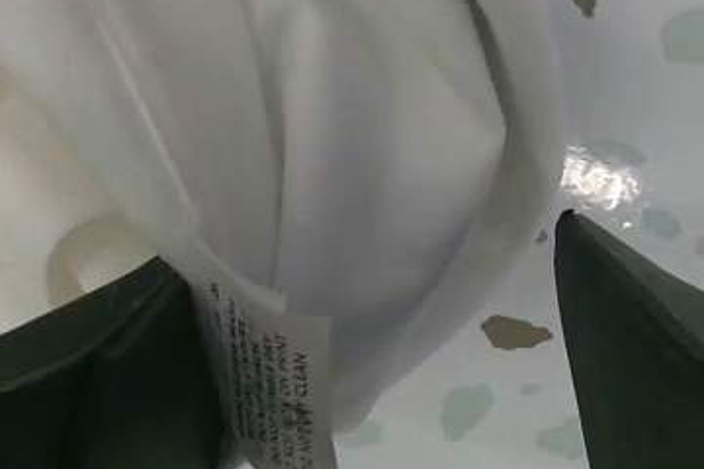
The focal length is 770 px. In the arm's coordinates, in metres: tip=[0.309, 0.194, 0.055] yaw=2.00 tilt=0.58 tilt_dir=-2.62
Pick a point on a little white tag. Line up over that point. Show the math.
Little white tag: at (276, 352)
Where the gripper would land: (400, 229)
Gap right in the image ≈ -0.016 m
Gap up in the image ≈ -0.003 m
Image right, in the arm's axes = (cos(yaw), sin(yaw)) = (cos(2.00), sin(2.00)) = (-0.416, 0.909)
Image up, in the arm's axes = (-sin(yaw), cos(yaw)) = (-0.909, -0.416)
Move = gap right × image right + gap up × image up = -0.016 × (-0.416, 0.909) + (-0.003) × (-0.909, -0.416) = (0.009, -0.013) m
Goal = tip + move = (0.309, 0.194) + (0.009, -0.013) = (0.318, 0.181) m
Length of the move = √(0.009² + (-0.013)²) = 0.016 m
Lined up before moving (within 0.02 m)? 0.016 < 0.02, so yes
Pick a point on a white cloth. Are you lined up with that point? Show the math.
White cloth: at (75, 69)
Where the gripper would land: (400, 229)
Gap right in the image ≈ -0.052 m
Gap up in the image ≈ 0.035 m
Image right, in the arm's axes = (cos(yaw), sin(yaw)) = (cos(2.00), sin(2.00)) = (-0.416, 0.909)
Image up, in the arm's axes = (-sin(yaw), cos(yaw)) = (-0.909, -0.416)
Move = gap right × image right + gap up × image up = -0.052 × (-0.416, 0.909) + 0.035 × (-0.909, -0.416) = (-0.010, -0.062) m
Goal = tip + move = (0.309, 0.194) + (-0.010, -0.062) = (0.299, 0.132) m
Length of the move = √((-0.010)² + (-0.062)²) = 0.063 m
Lined up (within 0.02 m)? 0.063 ≥ 0.02, so no
